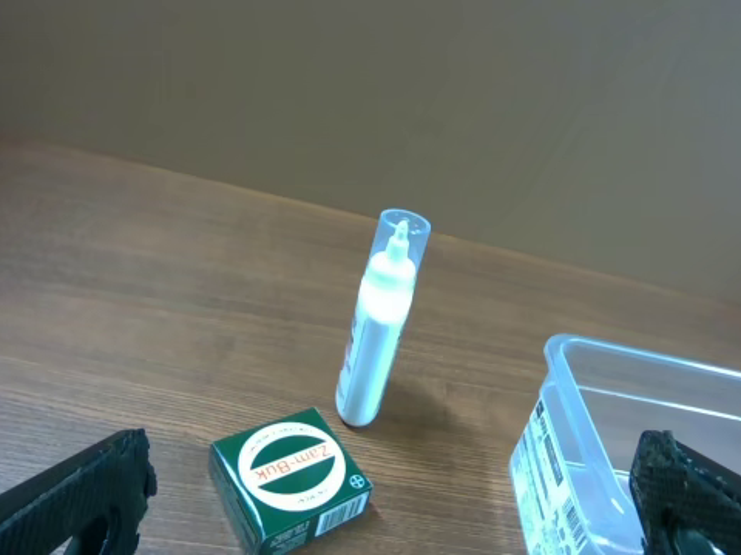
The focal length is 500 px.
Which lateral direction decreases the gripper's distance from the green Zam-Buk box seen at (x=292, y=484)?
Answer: left
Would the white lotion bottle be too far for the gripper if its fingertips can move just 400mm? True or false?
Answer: False
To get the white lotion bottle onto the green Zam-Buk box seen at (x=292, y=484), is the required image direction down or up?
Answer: down
